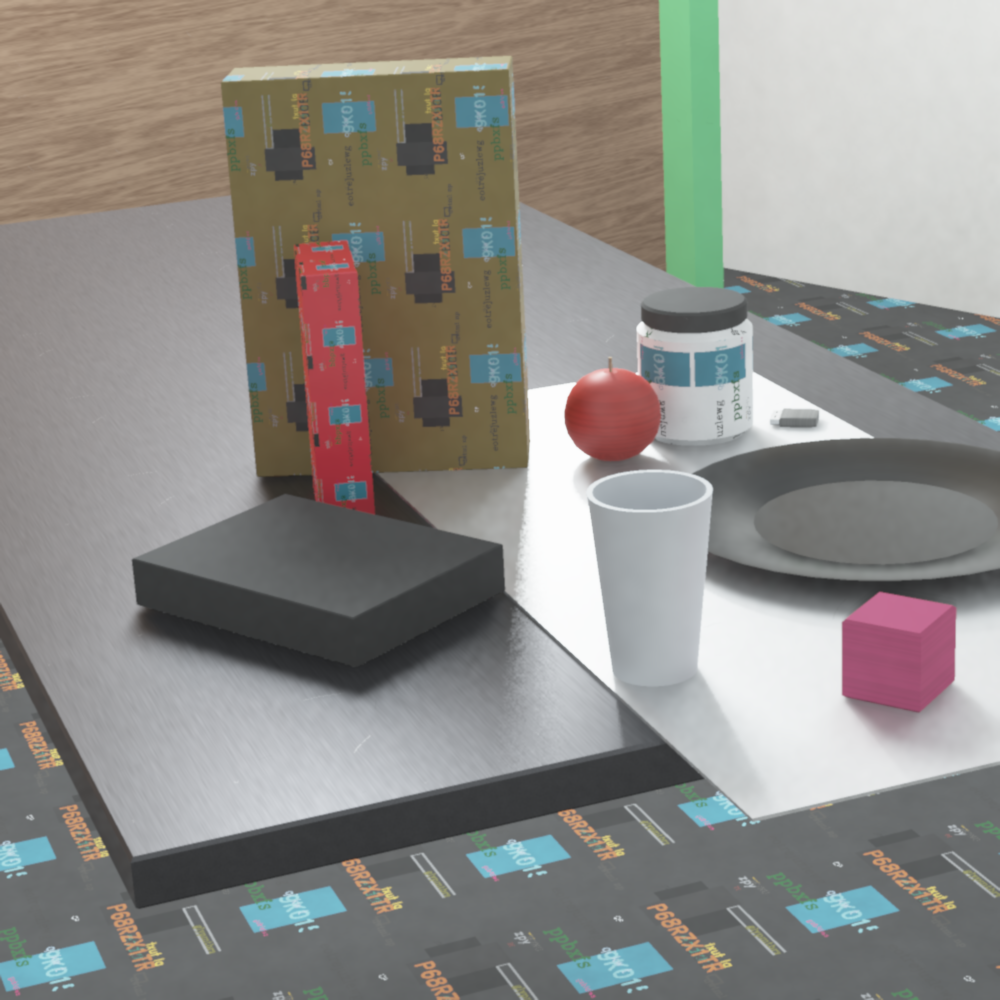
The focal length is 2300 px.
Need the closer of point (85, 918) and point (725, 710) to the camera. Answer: point (725, 710)
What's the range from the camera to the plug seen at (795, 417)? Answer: about 5 ft
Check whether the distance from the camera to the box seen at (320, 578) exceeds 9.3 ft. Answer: no
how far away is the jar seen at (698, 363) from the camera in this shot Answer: about 5 ft
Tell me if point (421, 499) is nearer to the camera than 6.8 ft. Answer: yes
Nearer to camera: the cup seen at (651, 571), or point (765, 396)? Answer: the cup seen at (651, 571)
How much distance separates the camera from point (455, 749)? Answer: about 4 ft
